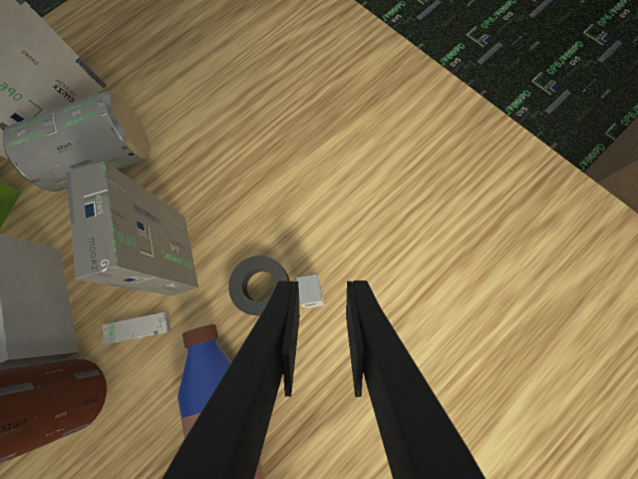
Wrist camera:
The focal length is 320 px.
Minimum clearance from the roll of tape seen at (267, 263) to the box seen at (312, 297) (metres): 0.014
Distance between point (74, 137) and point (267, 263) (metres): 0.224
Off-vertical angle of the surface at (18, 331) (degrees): 0
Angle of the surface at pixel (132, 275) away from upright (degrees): 1
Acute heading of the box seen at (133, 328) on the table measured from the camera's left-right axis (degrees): 11
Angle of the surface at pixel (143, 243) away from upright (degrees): 0
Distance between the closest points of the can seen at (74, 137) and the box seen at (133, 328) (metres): 0.155
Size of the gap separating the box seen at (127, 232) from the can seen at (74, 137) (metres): 0.068
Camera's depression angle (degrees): 75
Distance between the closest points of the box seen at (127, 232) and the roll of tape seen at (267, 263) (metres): 0.038
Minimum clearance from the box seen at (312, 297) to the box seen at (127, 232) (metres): 0.111
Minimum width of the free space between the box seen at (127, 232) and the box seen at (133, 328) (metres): 0.016
